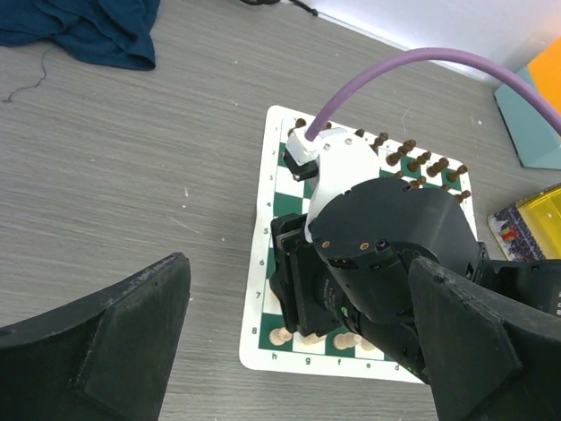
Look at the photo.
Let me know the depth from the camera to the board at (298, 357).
405mm

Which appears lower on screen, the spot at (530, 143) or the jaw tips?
the jaw tips

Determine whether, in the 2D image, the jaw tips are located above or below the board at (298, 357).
above

